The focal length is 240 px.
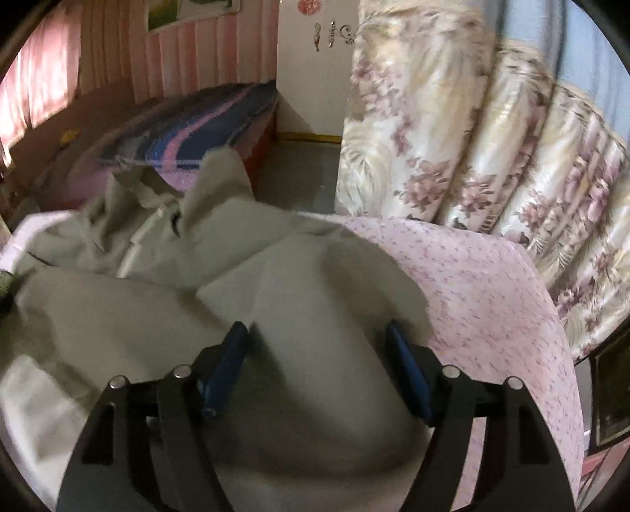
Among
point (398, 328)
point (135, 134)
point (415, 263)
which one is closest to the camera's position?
point (398, 328)

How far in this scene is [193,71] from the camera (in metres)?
1.97

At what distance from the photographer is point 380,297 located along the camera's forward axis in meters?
0.13

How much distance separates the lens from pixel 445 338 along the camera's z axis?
162 mm

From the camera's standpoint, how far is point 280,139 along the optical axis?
216.3 centimetres

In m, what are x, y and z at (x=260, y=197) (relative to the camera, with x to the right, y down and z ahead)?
(-0.348, -0.392, 1.475)

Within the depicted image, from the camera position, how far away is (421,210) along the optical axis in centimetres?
25.0

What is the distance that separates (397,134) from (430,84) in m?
0.07

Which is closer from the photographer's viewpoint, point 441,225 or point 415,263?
point 415,263

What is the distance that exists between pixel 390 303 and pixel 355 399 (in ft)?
0.20

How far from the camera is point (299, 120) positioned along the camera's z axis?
2045 mm

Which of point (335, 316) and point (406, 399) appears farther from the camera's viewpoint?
point (335, 316)

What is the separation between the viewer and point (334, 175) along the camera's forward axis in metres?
1.73

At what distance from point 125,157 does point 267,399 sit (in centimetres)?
137.5

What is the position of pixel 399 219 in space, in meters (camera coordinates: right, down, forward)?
(0.093, -0.045, 0.257)

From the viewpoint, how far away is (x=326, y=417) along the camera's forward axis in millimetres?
82

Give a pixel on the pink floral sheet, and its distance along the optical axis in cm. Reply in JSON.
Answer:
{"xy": [484, 284], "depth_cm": 20.0}

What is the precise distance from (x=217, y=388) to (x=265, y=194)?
5.030ft
